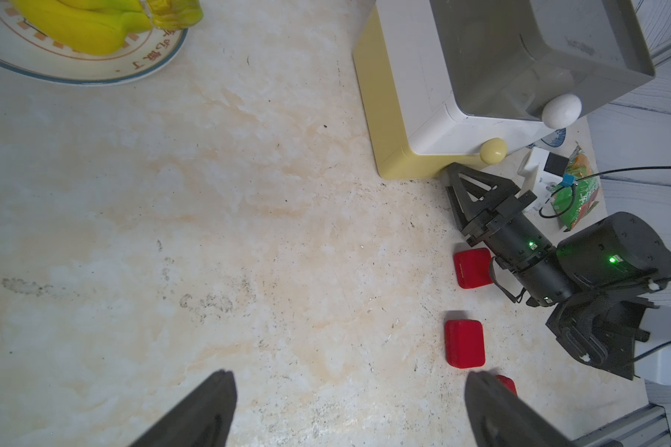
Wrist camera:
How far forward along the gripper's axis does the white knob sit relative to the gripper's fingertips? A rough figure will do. 19 cm
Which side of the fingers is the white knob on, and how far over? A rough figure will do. right by 20 cm
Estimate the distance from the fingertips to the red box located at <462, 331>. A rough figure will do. 30 cm
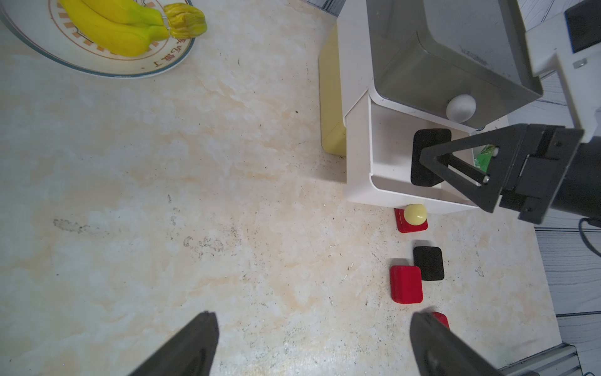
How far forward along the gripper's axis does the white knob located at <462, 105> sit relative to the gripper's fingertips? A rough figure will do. 19 cm
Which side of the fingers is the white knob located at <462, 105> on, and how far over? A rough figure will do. right by 17 cm
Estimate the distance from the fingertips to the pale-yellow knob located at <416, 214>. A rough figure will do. 24 cm
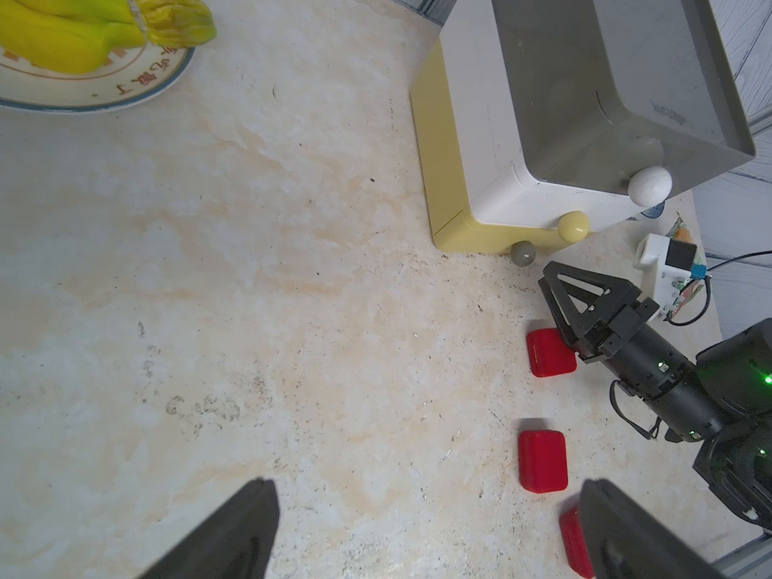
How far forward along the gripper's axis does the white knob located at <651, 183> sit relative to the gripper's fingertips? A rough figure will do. 19 cm
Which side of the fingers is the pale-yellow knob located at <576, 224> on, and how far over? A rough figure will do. right by 15 cm
